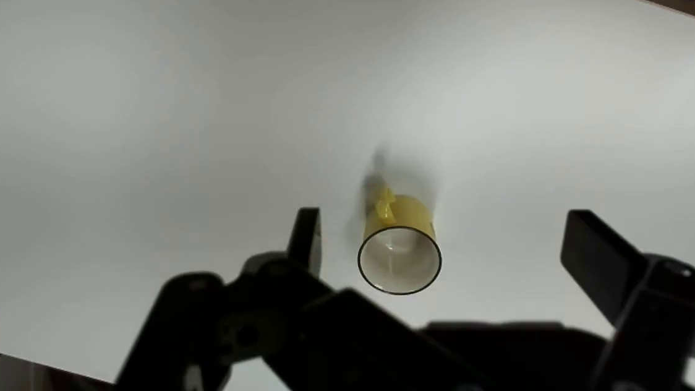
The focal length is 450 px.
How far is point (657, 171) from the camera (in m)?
0.544
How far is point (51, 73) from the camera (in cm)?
54.9
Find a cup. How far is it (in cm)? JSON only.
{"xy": [399, 257], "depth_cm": 58.7}
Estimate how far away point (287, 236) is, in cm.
62.6
